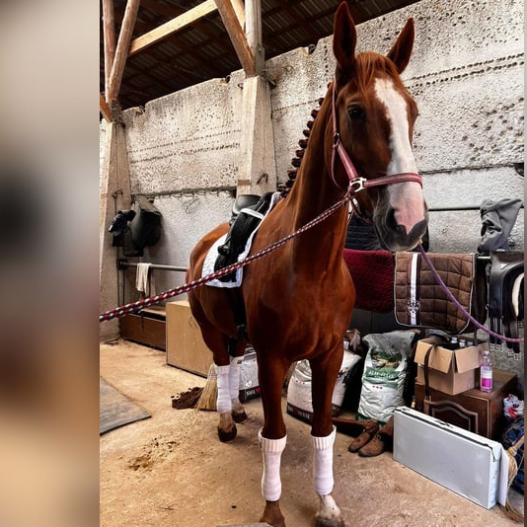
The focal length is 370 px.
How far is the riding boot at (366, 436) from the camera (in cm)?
228.3
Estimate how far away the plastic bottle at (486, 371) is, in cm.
208.9
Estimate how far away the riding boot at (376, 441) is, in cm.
221.3
